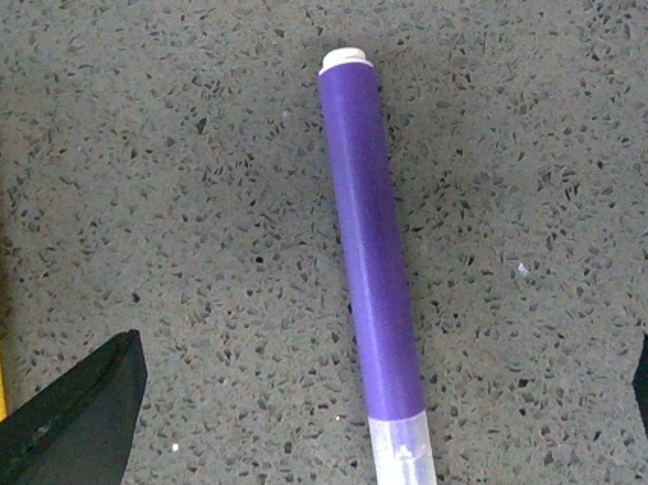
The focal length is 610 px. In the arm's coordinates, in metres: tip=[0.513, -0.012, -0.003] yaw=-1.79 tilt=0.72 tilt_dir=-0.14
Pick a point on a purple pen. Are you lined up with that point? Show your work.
Purple pen: pixel (347, 76)
Going straight down, the gripper lands at: (373, 354)
Error right in the image: about -0.008 m
Error up in the image: about 0.071 m
Image right, in the arm's axes = (cos(yaw), sin(yaw)) = (cos(-1.79), sin(-1.79)) = (-0.217, -0.976)
Image up, in the arm's axes = (-sin(yaw), cos(yaw)) = (0.976, -0.217)
Move = error right * image right + error up * image up = -0.008 * (-0.217, -0.976) + 0.071 * (0.976, -0.217) = (0.071, -0.008) m
New position = tip + move = (0.513, -0.012) + (0.071, -0.008) = (0.584, -0.020) m
Length of the move = sqrt(0.071^2 + (-0.008)^2) = 0.071 m
Lined up (within 0.02 m)? 0.071 >= 0.02, so no
